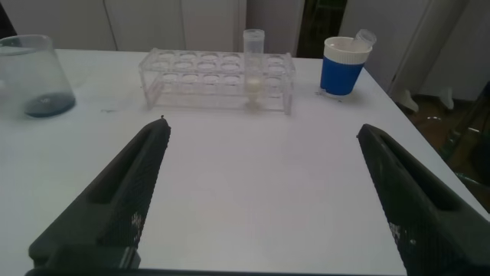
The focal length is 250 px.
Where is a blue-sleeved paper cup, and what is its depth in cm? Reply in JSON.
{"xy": [344, 60], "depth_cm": 40.5}
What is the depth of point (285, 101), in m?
0.41
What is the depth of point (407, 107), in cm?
170.8
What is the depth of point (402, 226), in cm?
8.5
